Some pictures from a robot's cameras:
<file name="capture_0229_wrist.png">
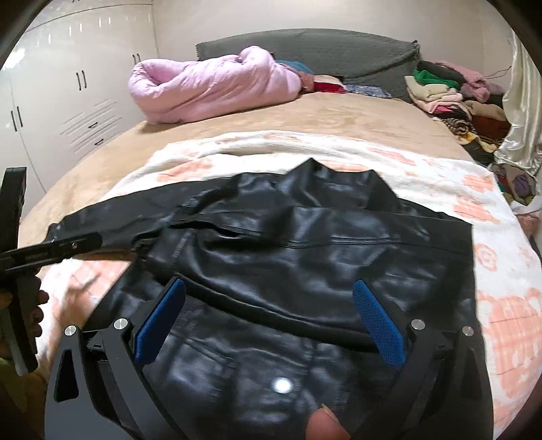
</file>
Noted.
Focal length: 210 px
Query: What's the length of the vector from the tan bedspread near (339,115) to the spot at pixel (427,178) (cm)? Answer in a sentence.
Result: A straight line from the tan bedspread near (339,115) to the spot at pixel (427,178) would be 53.7 centimetres long.
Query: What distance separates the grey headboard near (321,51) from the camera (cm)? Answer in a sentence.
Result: In this image, the depth of the grey headboard near (321,51) is roughly 131.2 centimetres.
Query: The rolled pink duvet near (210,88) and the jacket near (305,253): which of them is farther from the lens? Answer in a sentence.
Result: Looking at the rolled pink duvet near (210,88) and the jacket near (305,253), the one further back is the rolled pink duvet.
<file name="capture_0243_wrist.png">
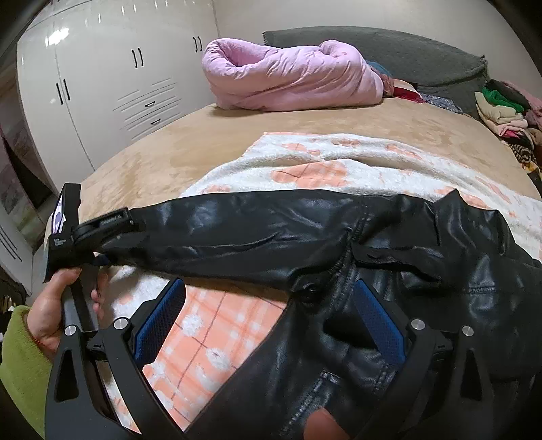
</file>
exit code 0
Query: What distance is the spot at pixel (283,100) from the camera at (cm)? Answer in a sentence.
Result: The spot at pixel (283,100) appears at a camera distance of 75.6 centimetres.
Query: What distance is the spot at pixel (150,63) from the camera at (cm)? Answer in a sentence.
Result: From the lens, the spot at pixel (150,63) is about 132.4 centimetres away.
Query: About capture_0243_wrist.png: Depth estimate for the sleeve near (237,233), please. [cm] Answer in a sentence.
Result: The picture puts the sleeve near (237,233) at a depth of 26.5 centimetres.
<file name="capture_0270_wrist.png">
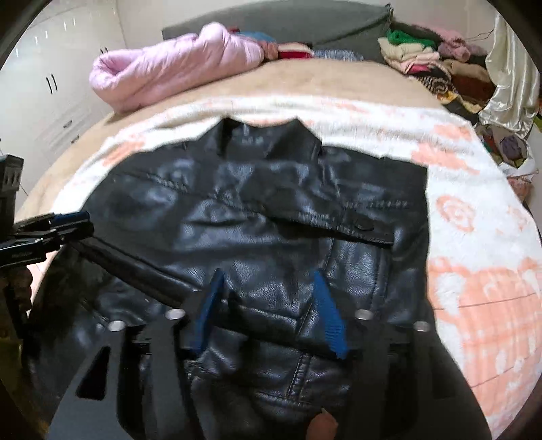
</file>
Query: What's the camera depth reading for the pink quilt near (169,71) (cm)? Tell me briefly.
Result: The pink quilt near (169,71) sits 64.6 centimetres from the camera.
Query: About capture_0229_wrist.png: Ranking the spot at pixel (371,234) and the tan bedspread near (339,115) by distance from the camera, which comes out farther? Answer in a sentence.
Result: As for the spot at pixel (371,234) and the tan bedspread near (339,115), the farther away is the tan bedspread near (339,115).
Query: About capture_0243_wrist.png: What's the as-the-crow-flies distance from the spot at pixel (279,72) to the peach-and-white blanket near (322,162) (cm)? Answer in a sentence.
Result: Taking depth into account, the spot at pixel (279,72) and the peach-and-white blanket near (322,162) are 55.9 centimetres apart.
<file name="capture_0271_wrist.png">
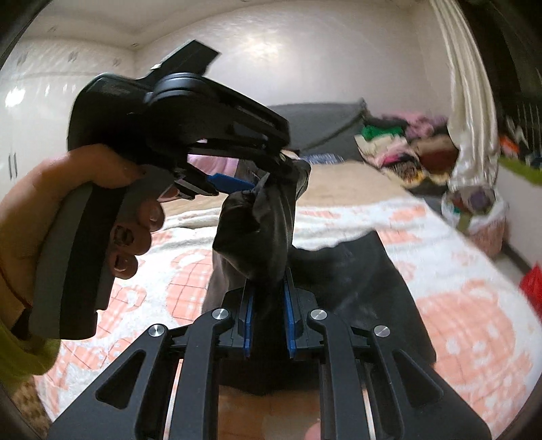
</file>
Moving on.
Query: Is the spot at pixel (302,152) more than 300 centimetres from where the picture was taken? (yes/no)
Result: no
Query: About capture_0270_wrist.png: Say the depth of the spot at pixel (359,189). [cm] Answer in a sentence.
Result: The z-distance from the camera to the spot at pixel (359,189) is 16.8 centimetres.
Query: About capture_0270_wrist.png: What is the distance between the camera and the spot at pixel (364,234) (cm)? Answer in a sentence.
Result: As far as I can tell, the spot at pixel (364,234) is 14.1 centimetres from the camera.
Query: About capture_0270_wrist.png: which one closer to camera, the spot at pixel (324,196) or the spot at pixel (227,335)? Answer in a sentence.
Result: Between the spot at pixel (324,196) and the spot at pixel (227,335), the one that comes first in depth is the spot at pixel (227,335).
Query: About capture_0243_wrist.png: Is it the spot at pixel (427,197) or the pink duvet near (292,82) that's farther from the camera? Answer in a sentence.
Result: Given the spot at pixel (427,197) and the pink duvet near (292,82), the farther one from the lens is the pink duvet near (292,82).
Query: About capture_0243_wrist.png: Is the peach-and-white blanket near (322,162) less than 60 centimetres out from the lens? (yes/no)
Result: yes
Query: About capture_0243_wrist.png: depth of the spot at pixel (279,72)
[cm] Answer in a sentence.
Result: From where the picture was taken, the spot at pixel (279,72) is about 66.4 centimetres away.
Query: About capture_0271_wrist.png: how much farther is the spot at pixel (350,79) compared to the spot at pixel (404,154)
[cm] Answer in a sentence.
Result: The extra depth of the spot at pixel (350,79) over the spot at pixel (404,154) is 46.9 centimetres.
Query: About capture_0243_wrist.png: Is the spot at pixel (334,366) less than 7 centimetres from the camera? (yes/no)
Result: no
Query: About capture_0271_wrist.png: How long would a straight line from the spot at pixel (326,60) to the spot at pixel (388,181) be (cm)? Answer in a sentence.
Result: The straight-line distance between the spot at pixel (326,60) and the spot at pixel (388,181) is 171.5 centimetres.
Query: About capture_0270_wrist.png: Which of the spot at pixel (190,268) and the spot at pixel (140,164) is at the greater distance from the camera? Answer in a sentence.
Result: Looking at the spot at pixel (190,268) and the spot at pixel (140,164), the one further back is the spot at pixel (140,164).
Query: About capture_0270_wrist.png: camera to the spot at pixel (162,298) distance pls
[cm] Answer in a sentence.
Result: The picture puts the spot at pixel (162,298) at a depth of 14.9 centimetres.
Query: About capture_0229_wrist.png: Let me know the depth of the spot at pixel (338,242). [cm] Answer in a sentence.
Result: As far as I can tell, the spot at pixel (338,242) is 22.3 centimetres from the camera.
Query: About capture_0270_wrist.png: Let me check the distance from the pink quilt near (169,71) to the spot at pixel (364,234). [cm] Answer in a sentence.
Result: The vector from the pink quilt near (169,71) to the spot at pixel (364,234) has a length of 97.5 centimetres.
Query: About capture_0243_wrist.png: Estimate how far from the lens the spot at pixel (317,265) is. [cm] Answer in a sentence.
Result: Relative to the camera, the spot at pixel (317,265) sits at a depth of 20.6 centimetres.
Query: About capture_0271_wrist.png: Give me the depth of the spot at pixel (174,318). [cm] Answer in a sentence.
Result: The distance between the camera and the spot at pixel (174,318) comes out to 28.2 centimetres.
